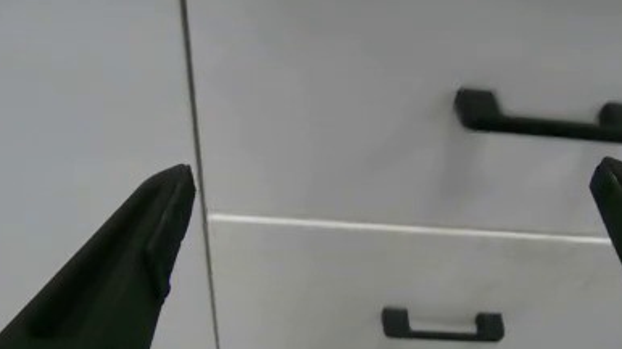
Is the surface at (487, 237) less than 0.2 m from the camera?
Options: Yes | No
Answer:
No
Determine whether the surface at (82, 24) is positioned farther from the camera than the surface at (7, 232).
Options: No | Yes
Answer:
No
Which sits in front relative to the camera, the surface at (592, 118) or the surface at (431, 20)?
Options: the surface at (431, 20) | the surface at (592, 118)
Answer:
the surface at (431, 20)
